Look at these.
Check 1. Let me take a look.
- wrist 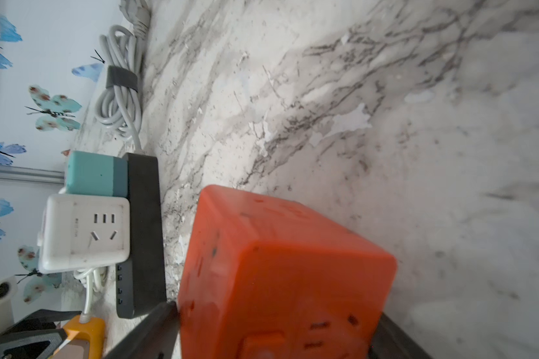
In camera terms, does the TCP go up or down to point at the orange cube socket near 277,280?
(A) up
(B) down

(A)

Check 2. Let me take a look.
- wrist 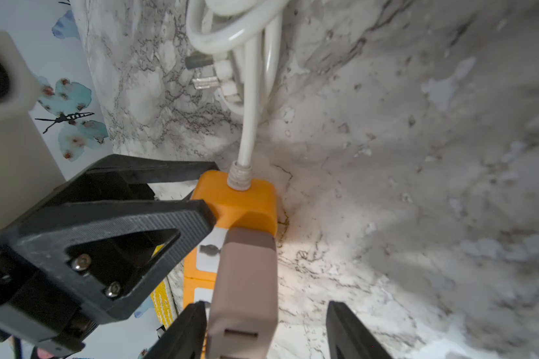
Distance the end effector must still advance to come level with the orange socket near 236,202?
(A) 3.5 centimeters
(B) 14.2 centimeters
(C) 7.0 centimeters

(A)

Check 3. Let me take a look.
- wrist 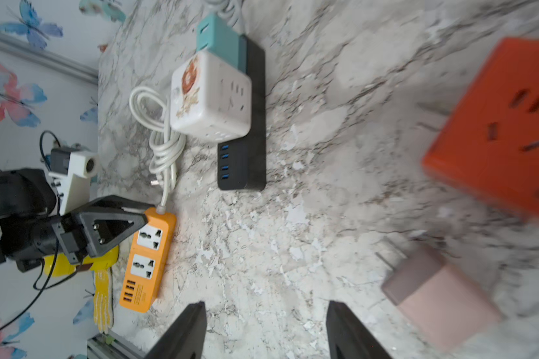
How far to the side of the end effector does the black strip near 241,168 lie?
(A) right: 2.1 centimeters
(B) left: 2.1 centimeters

(B)

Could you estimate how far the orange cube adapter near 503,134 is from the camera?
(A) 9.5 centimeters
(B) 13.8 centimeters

(A)

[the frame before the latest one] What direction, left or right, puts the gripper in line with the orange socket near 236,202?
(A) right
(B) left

(B)

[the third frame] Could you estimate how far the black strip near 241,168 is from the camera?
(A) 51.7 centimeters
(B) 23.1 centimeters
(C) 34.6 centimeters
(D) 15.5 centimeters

(B)

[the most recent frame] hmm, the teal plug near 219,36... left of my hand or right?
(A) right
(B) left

(B)

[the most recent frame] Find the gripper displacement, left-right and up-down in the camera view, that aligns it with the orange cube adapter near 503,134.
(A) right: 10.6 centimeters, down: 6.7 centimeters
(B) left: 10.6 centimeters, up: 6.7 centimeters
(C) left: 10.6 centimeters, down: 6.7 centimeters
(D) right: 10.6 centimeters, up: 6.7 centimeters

(D)

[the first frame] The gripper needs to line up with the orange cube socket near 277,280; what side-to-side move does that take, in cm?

Right: 0.4 centimeters

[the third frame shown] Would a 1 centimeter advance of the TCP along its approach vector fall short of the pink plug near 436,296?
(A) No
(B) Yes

(B)

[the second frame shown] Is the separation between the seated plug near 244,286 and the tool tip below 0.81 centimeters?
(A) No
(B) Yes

(A)

